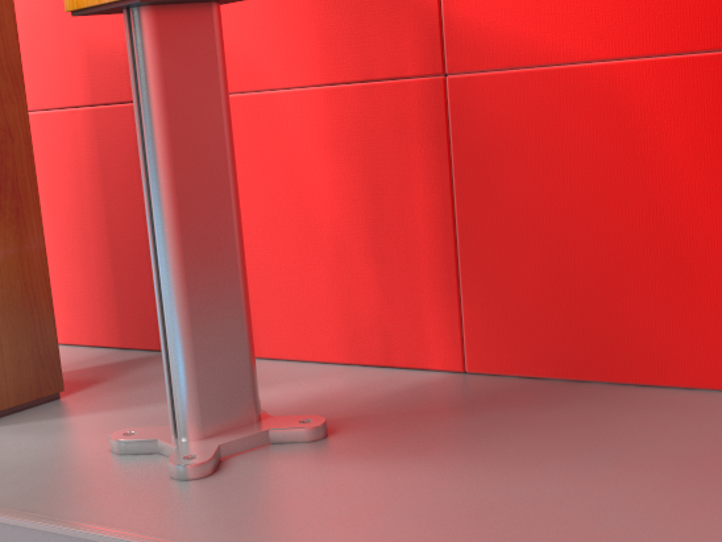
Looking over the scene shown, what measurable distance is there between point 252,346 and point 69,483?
332 millimetres

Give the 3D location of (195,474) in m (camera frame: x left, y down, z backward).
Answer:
(0.22, 0.28, -1.57)

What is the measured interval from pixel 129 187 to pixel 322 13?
1.83ft

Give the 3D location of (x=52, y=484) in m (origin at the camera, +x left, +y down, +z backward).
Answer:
(0.43, 0.30, -1.59)

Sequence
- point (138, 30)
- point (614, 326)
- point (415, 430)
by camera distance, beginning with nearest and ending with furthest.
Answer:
point (138, 30)
point (415, 430)
point (614, 326)

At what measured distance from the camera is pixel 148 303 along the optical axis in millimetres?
2325

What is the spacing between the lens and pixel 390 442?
5.48 ft

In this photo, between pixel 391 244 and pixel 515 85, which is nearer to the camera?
pixel 515 85

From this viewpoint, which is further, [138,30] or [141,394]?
[141,394]

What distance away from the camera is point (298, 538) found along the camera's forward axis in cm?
135

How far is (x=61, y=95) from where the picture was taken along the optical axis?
7.66ft

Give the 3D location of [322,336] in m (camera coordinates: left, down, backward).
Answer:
(0.07, 0.12, -2.13)

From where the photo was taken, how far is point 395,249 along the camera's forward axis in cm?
203

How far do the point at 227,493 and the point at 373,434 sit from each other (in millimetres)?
284

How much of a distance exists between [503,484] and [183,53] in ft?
2.35

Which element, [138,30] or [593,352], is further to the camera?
[593,352]

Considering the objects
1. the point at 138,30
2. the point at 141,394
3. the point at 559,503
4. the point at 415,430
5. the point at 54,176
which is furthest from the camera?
the point at 54,176

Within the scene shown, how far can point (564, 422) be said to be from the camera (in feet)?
5.60

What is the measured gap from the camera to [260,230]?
2.16 meters

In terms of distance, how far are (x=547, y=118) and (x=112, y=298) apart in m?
1.00

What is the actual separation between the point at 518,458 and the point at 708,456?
24 centimetres

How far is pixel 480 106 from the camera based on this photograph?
190cm

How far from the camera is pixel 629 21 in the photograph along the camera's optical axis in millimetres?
1764
